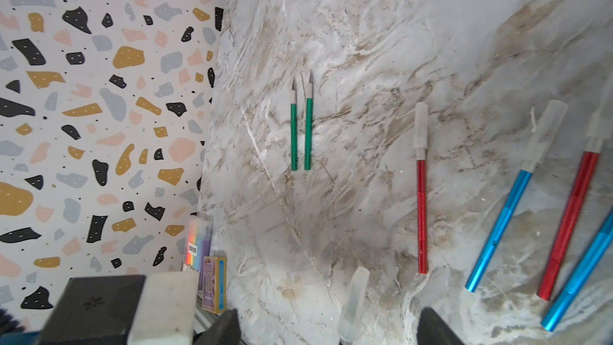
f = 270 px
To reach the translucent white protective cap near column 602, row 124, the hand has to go right.
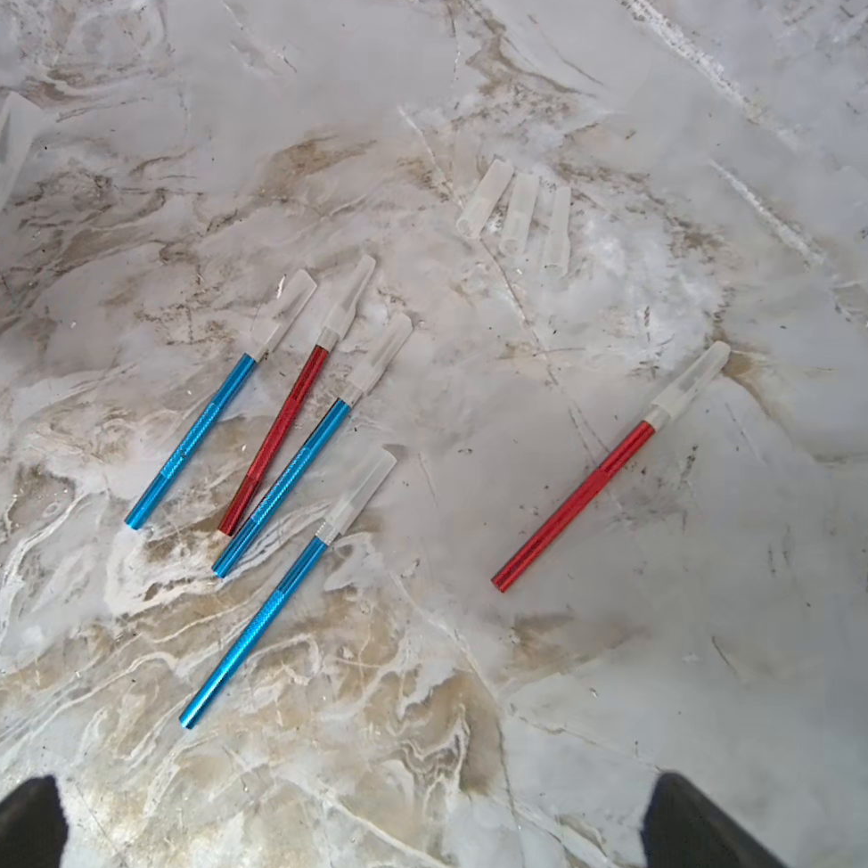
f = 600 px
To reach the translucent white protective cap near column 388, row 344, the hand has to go right.
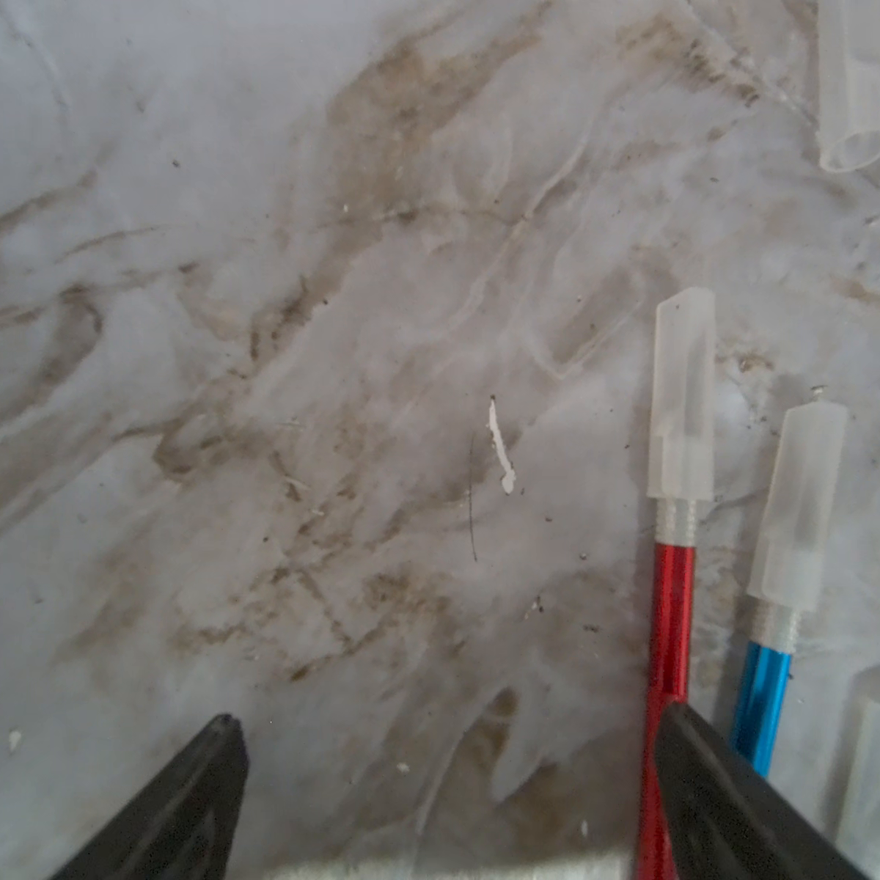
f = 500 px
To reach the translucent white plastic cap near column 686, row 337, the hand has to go right.
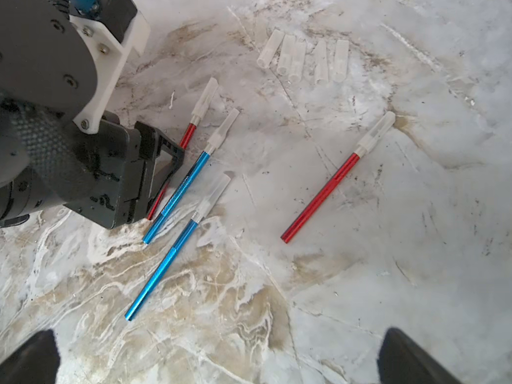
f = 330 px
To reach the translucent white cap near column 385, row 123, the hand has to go right.
